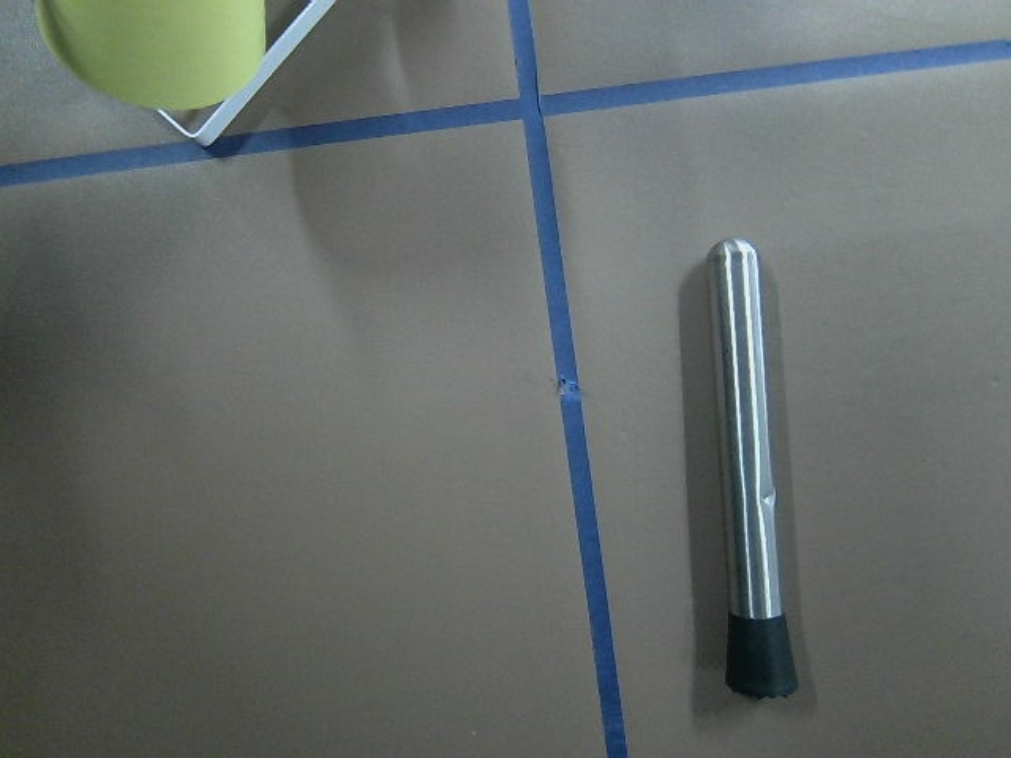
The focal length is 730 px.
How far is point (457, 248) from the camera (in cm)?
34.9
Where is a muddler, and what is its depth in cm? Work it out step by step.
Pixel: (749, 474)
Opposite edges: (743, 240), (762, 699)
Span in pixels = √((762 - 743)² + (699 - 240)²) = 459 px
Physical span ≈ 21.1 cm
Depth = focal length · physical span / span in pixels = 730 · 21.1 / 459 = 33.6 cm
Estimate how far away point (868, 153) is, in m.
0.353
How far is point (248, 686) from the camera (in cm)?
35.0
